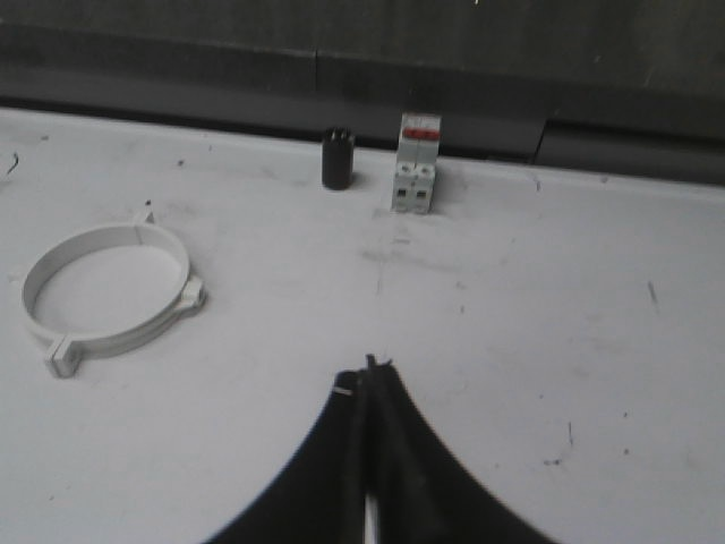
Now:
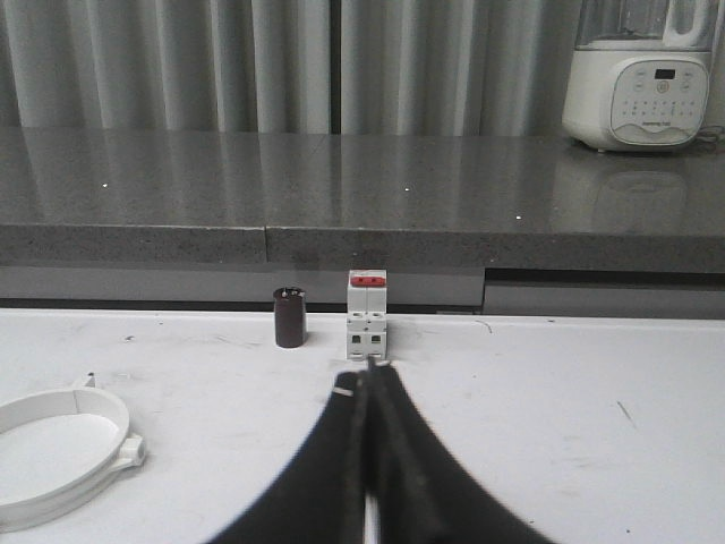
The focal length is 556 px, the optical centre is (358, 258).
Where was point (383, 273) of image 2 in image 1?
[437, 123]
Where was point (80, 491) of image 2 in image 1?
[152, 328]
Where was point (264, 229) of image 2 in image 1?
[315, 56]
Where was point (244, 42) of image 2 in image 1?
out of view
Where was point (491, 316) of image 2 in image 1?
[542, 168]
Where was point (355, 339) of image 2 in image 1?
[400, 193]
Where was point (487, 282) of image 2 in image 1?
[546, 132]
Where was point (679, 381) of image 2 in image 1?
[717, 264]
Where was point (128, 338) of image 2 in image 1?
[179, 163]
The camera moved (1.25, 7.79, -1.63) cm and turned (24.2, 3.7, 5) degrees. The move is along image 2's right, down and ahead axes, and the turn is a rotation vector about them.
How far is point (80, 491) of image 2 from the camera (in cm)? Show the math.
Match in image 1: (152, 328)
Lens distortion: small
With the camera's turn undone = (152, 328) rotated by (-24.2, -3.7, -5) degrees = (89, 629)
Disparity in y = 629 - 491 = 138 px
Pixels from centre = 629 - 258 = 371 px
Depth = (focal length × move down - pixels from centre × move ahead) / disparity = (556 × 7.79 - 371 × (-1.63)) / 138 = (4331.24 - (-604.73)) / 138 = 4935.97 / 138 = 35.8 cm
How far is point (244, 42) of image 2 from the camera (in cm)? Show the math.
Match in image 1: out of view, so can't triangulate
Depth by eye ≈ 116.3 cm
